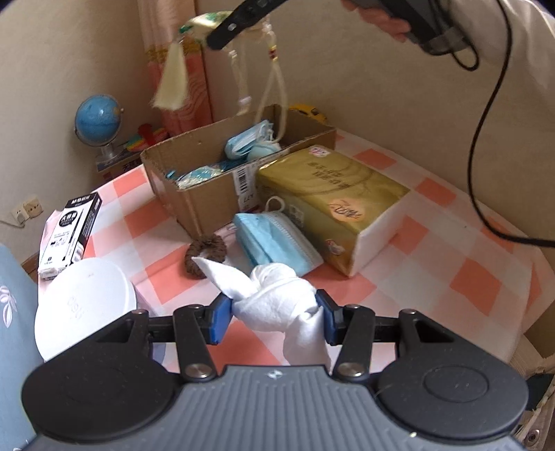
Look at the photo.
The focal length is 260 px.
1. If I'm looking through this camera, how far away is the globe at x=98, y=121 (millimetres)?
The globe at x=98, y=121 sits about 740 mm away.
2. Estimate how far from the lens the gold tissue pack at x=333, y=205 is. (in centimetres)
Approximately 21.4 cm.
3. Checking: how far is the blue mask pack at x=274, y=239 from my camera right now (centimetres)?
23.2 cm, roughly.
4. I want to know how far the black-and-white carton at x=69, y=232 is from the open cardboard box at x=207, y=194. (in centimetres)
Looks like 22.2 cm.
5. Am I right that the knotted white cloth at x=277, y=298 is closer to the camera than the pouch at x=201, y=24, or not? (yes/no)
yes
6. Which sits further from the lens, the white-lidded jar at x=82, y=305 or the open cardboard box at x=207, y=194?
the open cardboard box
